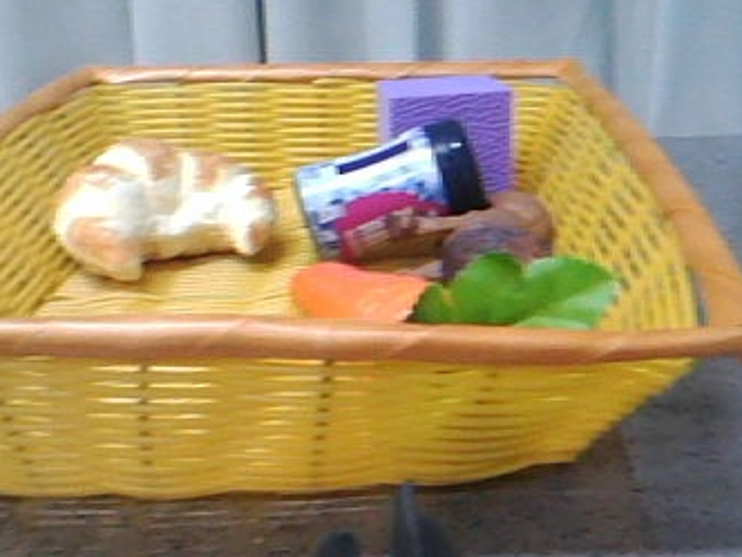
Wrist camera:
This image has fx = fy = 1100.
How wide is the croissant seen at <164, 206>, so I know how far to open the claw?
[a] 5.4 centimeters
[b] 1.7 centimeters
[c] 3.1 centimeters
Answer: a
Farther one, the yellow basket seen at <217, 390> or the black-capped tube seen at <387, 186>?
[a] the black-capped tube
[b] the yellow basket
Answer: a
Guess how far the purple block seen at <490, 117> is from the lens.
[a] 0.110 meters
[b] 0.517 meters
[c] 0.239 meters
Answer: b
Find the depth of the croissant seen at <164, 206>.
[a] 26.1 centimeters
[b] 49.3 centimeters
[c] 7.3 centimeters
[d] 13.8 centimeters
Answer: b
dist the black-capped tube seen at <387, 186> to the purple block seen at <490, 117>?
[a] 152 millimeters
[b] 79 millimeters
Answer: b
